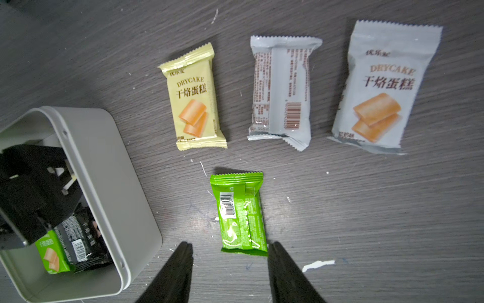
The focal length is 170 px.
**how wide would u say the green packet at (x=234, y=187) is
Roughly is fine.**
2 in

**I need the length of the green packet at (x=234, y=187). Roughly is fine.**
3 in

